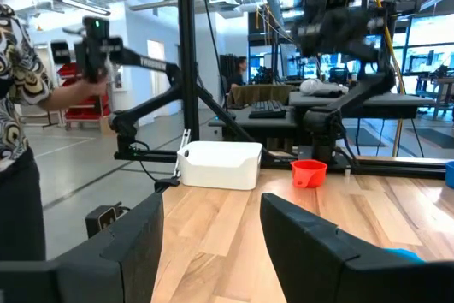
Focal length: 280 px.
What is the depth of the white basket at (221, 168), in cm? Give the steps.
Real size ~ 18.5 cm
Edges: (179, 164), (259, 166)
Apparent size = sqrt((259 - 179)**2 + (166 - 164)**2) = 80 px
Distance from the camera = focal length * real size / apparent size = 280 * 18.5 / 80 = 64.8 cm
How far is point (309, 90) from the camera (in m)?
1.263
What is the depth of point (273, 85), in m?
1.778
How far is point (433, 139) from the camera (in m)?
4.091
